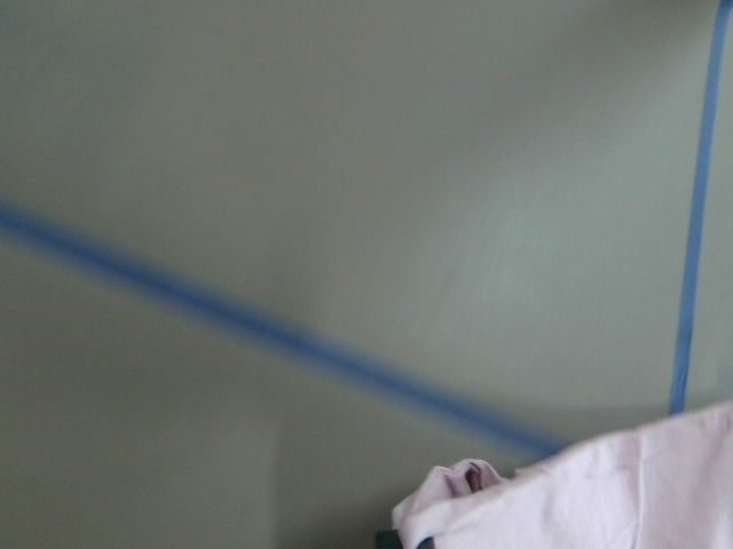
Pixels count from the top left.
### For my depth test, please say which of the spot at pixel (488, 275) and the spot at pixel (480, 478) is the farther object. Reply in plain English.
The spot at pixel (488, 275) is deeper.

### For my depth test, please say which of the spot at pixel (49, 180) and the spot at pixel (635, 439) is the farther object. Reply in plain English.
The spot at pixel (635, 439) is deeper.

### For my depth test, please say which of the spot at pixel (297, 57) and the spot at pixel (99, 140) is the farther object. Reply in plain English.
The spot at pixel (297, 57) is deeper.

